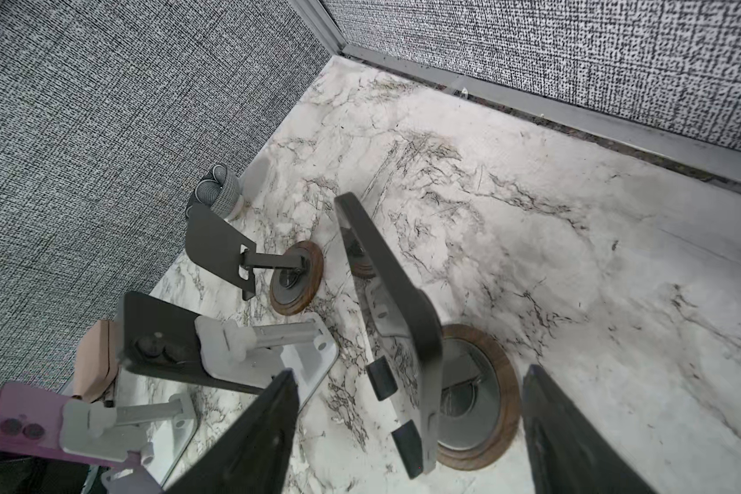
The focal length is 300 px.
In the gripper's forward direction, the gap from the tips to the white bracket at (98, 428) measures 0.130m.
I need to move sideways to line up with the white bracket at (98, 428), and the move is 0.320m left.
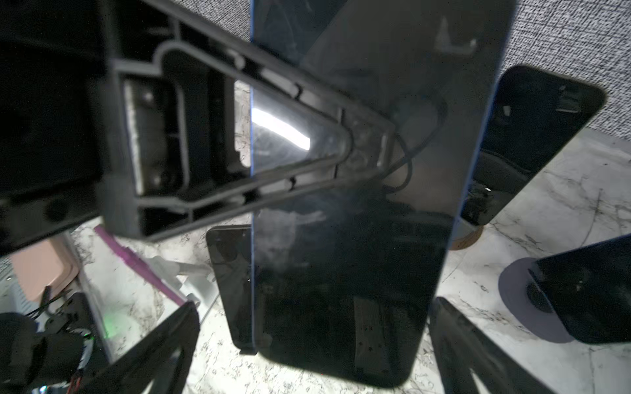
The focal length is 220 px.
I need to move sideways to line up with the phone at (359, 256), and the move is 0.020m right.
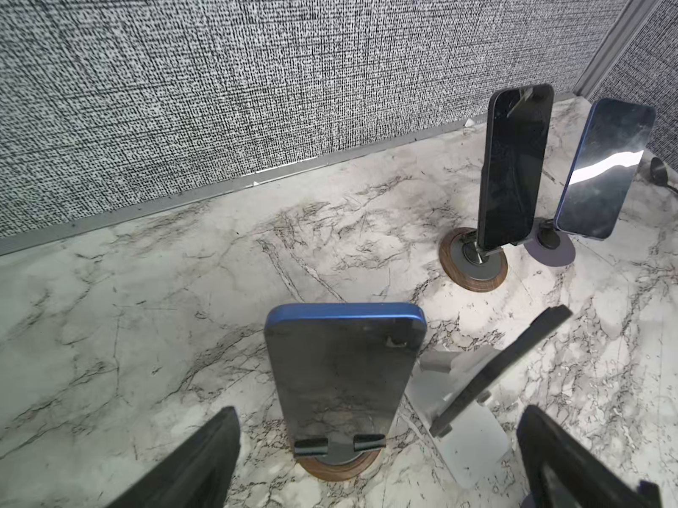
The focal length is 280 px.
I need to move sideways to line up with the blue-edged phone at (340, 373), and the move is 0.018m left.
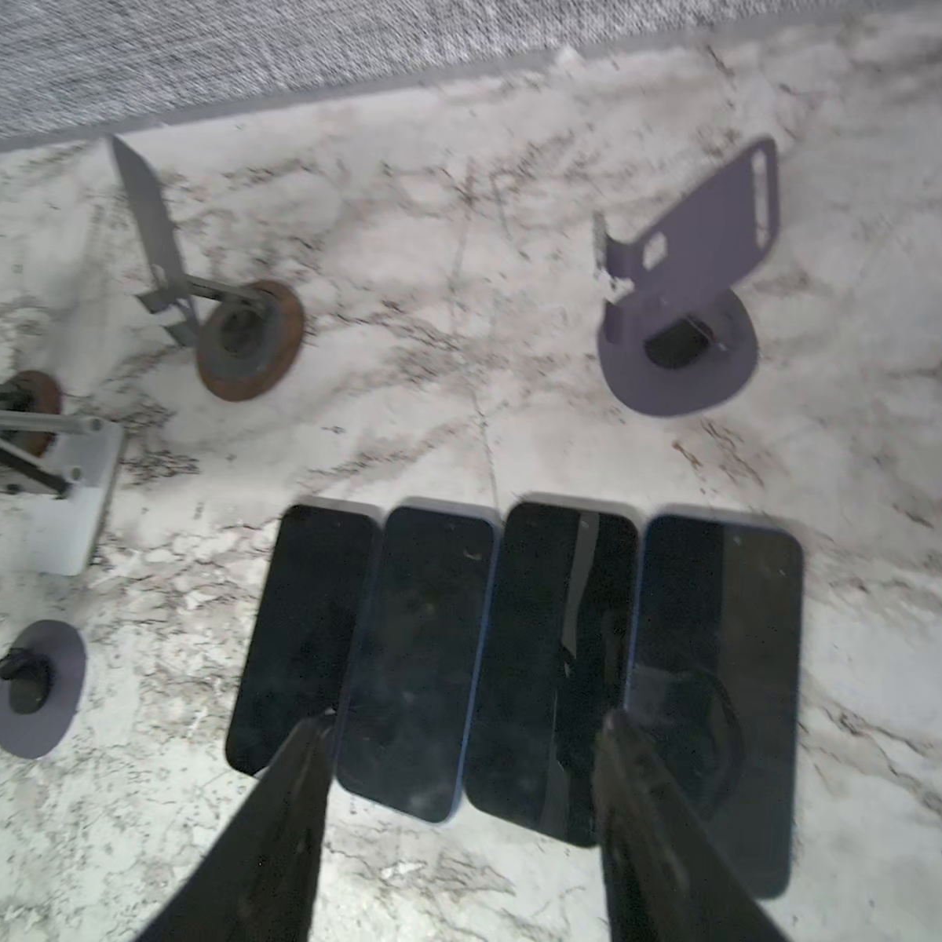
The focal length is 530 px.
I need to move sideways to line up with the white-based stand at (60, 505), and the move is 0.287m left.
